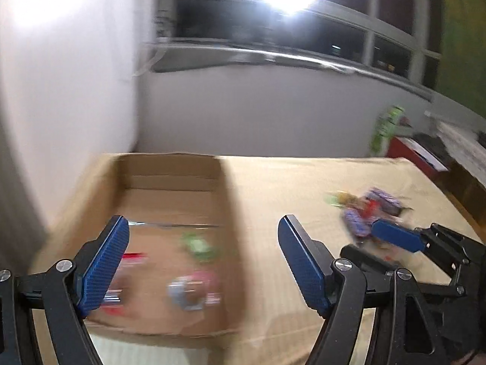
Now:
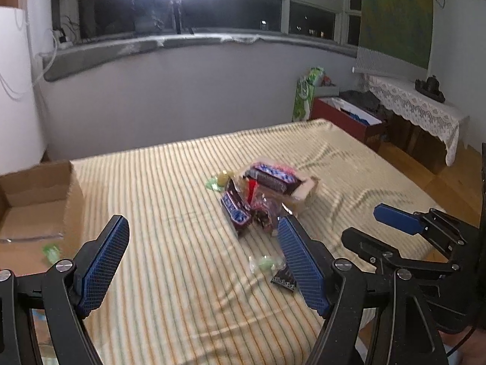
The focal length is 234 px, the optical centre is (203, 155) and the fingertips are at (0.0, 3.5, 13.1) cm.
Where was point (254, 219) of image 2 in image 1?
[370, 234]
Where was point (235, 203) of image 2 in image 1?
[359, 219]
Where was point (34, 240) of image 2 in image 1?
[167, 227]
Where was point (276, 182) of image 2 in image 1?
[390, 206]
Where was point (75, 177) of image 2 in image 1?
[222, 171]
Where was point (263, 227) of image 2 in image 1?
[374, 241]
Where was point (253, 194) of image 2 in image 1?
[372, 213]
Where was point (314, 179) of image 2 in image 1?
[410, 209]
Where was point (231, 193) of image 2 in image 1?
[354, 209]
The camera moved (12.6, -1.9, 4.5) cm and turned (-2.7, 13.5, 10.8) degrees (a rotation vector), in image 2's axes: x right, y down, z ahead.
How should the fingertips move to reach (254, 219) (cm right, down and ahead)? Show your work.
Match in image 1: (370, 234)
Lens distortion: too large to triangulate
Depth ~ 26.7 cm
Right of the camera ~ 6.1 cm
Down from the camera ~ 7.6 cm
Offset = (right, down, depth) - fingertips = (6.1, 7.6, 26.7) - (0.0, 3.5, 13.1) = (6.1, 4.1, 13.6) cm
Between the fingers? no
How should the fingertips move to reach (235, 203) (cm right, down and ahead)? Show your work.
Match in image 1: (359, 219)
Lens distortion: too large to triangulate
Depth ~ 27.3 cm
Right of the camera = (x - centre x) * depth / focal length = (235 - 203) * 27.3 / 234 = 3.7 cm
Down from the camera = (y - centre y) * depth / focal length = (203 - 155) * 27.3 / 234 = 5.6 cm
Offset = (right, down, depth) - fingertips = (3.7, 5.6, 27.3) - (0.0, 3.5, 13.1) = (3.7, 2.1, 14.2) cm
Between the fingers? no
